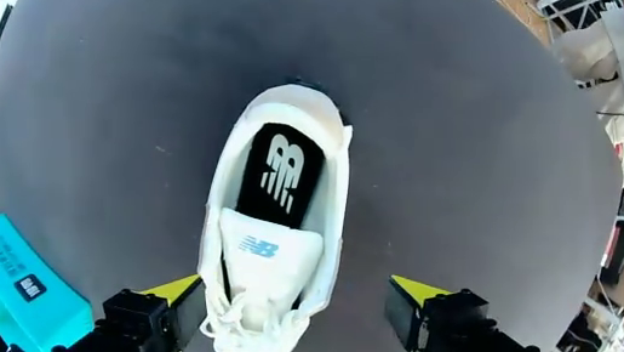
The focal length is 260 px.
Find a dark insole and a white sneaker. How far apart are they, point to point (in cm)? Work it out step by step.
Dark insole: pixel (282, 168), depth ~ 20.0 cm
White sneaker: pixel (269, 256), depth ~ 15.4 cm
Difference in the image plane ~ 5.7 cm
Depth difference = 20.0 - 15.4 = 4.6 cm
Distance = sqrt(difference in the image plane**2 + depth difference**2) = sqrt(5.7**2 + 4.6**2) = 7.3 cm
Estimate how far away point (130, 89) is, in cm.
23.8
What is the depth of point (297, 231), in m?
0.15
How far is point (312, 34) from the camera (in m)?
0.22
